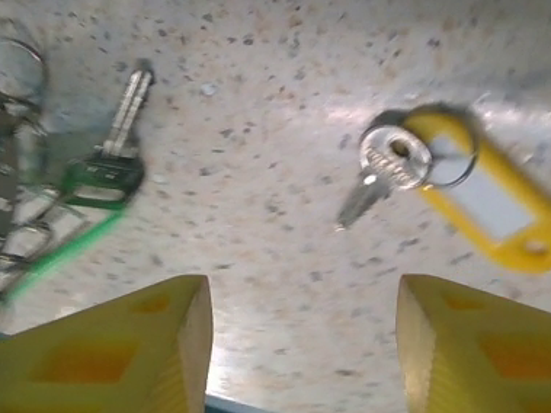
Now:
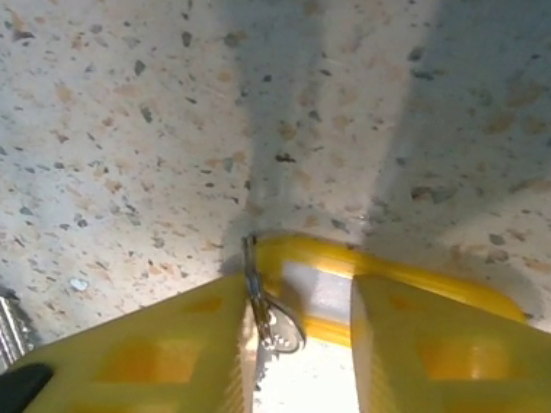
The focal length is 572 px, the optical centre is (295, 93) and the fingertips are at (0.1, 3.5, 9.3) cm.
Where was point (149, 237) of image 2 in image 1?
[295, 68]
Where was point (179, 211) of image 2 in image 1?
[332, 56]
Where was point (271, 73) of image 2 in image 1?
out of view
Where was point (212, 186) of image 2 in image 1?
[370, 46]
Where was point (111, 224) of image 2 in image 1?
[271, 49]
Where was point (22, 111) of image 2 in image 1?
out of view
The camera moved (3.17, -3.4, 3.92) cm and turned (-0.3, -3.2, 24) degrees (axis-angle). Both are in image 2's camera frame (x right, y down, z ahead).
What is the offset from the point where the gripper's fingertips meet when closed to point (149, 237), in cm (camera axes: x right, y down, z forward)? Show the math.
Same point in image 1: (295, 68)
Lens distortion: small
With the camera's turn undone = (295, 68) rotated by (0.3, 3.2, -24) degrees = (315, 61)
Disparity in y = 61 - 237 = -176 px
Pixels from centre = 61 - 93 = -32 px
Depth = (focal length · move down - pixels from centre · move ahead) / disparity = (572 · (-3.4) - (-32) · 3.92) / (-176) = (-1944.8 - (-125.44)) / (-176) = -1819.36 / (-176) = 10.3 cm
Right of the camera = (x - centre x) · depth / focal length = (149 - 295) · 10.3 / 572 = -2.6 cm
Down from the camera = (y - centre y) · depth / focal length = (237 - 93) · 10.3 / 572 = 2.6 cm
Offset = (right, down, depth) - fingertips = (-2.6, 2.6, 10.3) - (0.1, 3.5, 9.3) = (-2.7, -0.9, 1.0) cm
Between the fingers? maybe
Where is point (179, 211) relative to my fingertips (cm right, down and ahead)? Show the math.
Same point in image 1: (332, 56)
Lens distortion: small
With the camera's turn undone = (332, 56) rotated by (0.3, 3.2, -24) degrees = (344, 34)
Disparity in y = 34 - 211 = -177 px
Pixels from centre = 34 - 93 = -59 px
Depth = (focal length · move down - pixels from centre · move ahead) / disparity = (572 · (-3.4) - (-59) · 3.92) / (-177) = (-1944.8 - (-231.28)) / (-177) = -1713.52 / (-177) = 9.7 cm
Right of the camera = (x - centre x) · depth / focal length = (179 - 295) · 9.7 / 572 = -2.0 cm
Down from the camera = (y - centre y) · depth / focal length = (211 - 93) · 9.7 / 572 = 2.0 cm
Offset = (right, down, depth) - fingertips = (-2.0, 2.0, 9.7) - (0.1, 3.5, 9.3) = (-2.1, -1.5, 0.4) cm
Between the fingers? maybe
